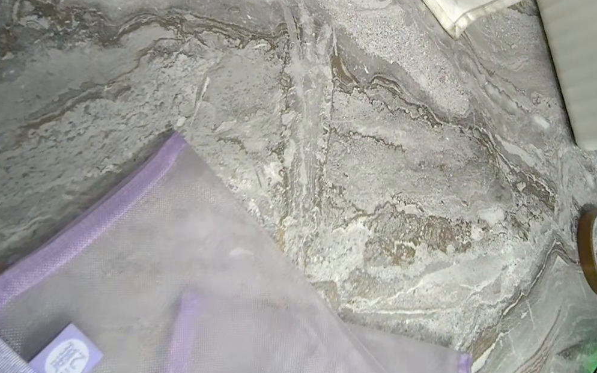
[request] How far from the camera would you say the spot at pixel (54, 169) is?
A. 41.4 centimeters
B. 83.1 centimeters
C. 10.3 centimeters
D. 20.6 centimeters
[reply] D. 20.6 centimeters
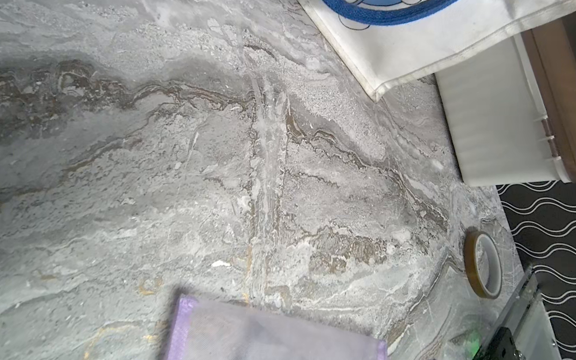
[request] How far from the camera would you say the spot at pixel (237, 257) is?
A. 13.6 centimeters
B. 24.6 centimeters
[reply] B. 24.6 centimeters
